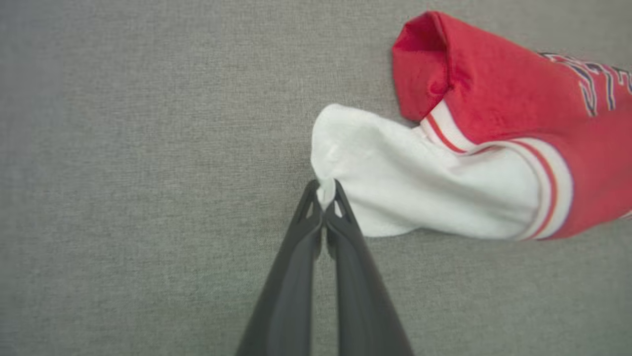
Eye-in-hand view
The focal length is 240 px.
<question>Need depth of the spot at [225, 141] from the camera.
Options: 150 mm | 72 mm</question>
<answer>150 mm</answer>
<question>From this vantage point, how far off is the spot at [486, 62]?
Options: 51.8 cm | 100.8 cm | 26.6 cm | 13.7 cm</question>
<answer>13.7 cm</answer>
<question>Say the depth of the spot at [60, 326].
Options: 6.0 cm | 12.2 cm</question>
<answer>12.2 cm</answer>
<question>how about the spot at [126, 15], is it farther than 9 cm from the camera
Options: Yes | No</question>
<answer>Yes</answer>
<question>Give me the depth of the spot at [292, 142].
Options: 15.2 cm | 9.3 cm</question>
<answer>15.2 cm</answer>
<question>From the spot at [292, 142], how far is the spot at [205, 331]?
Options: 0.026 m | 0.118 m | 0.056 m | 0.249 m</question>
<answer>0.118 m</answer>
